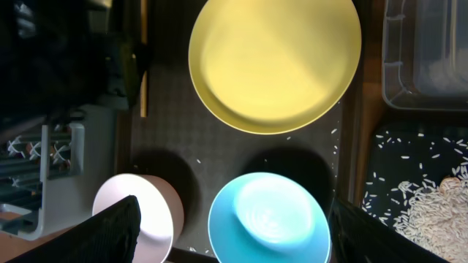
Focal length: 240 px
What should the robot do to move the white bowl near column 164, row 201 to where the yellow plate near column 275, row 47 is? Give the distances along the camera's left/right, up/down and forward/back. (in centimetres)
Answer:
12.4 cm to the right / 17.4 cm up / 0.7 cm forward
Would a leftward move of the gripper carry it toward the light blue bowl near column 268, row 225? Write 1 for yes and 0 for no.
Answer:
0
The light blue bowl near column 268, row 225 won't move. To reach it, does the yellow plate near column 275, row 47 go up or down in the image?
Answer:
Down
